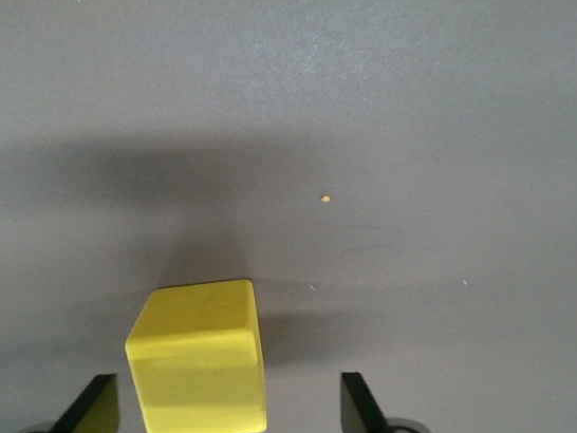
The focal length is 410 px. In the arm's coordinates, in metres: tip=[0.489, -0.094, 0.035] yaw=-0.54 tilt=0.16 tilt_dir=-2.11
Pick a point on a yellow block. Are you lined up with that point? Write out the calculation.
Yellow block: pixel (199, 360)
Spot straight below the gripper: (229, 383)
Error right in the picture: about -0.011 m
Error up in the picture: about 0.016 m
Picture right, in the arm's axes = (cos(yaw), sin(yaw)) = (cos(-0.54), sin(-0.54)) = (0.858, -0.514)
Picture up, in the arm's axes = (-sin(yaw), cos(yaw)) = (0.514, 0.858)
Move = error right * picture right + error up * picture up = -0.011 * (0.858, -0.514) + 0.016 * (0.514, 0.858) = (-0.001, 0.019) m
Target = tip + move = (0.489, -0.094) + (-0.001, 0.019) = (0.488, -0.075) m
Distance to move = sqrt((-0.001)^2 + 0.019^2) = 0.019 m
Lined up (within 0.02 m)? 0.019 < 0.02, so yes
